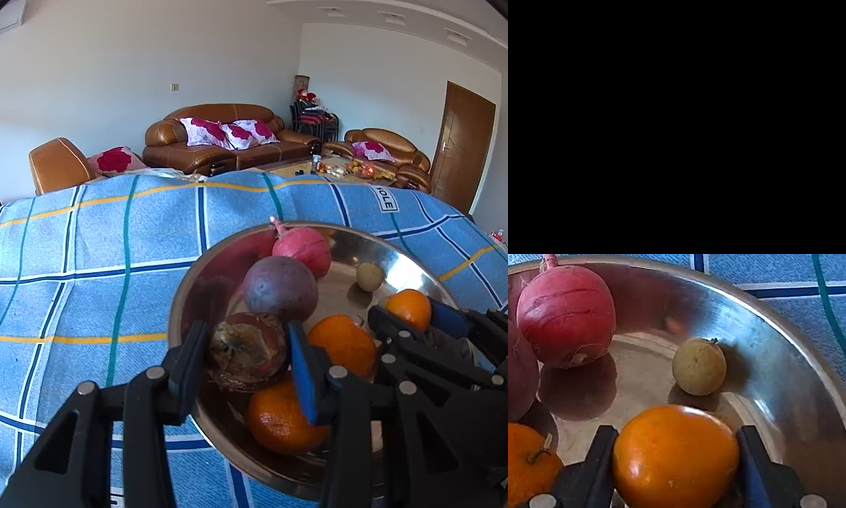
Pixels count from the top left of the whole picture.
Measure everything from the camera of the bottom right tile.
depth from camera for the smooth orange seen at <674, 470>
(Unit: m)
0.092m.
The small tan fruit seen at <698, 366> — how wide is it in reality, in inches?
1.0in.
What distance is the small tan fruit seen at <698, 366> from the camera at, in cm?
16.6cm.
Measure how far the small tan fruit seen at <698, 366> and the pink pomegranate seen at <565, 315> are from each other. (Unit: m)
0.066m.
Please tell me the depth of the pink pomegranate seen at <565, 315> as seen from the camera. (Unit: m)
0.156m.
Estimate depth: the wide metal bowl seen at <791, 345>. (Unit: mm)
158mm.
